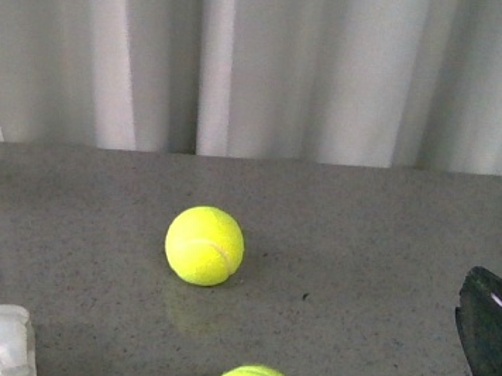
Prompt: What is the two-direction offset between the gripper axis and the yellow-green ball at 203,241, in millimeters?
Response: right: 19, then down: 219

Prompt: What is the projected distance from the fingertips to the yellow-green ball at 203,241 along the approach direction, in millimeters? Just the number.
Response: 281

